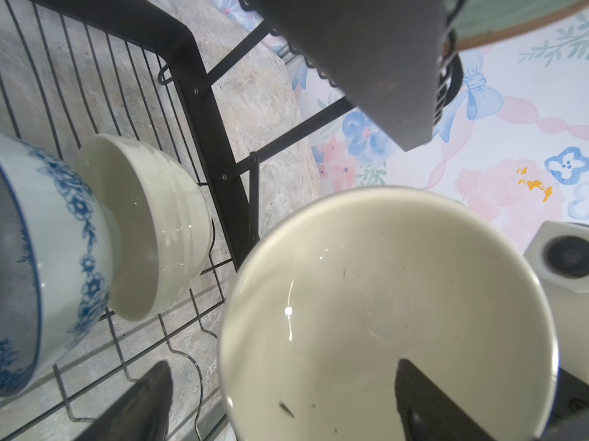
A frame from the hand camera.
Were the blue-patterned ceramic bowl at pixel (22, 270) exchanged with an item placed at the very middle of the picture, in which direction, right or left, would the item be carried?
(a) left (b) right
(a)
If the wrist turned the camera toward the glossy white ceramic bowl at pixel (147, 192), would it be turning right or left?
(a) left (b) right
(a)
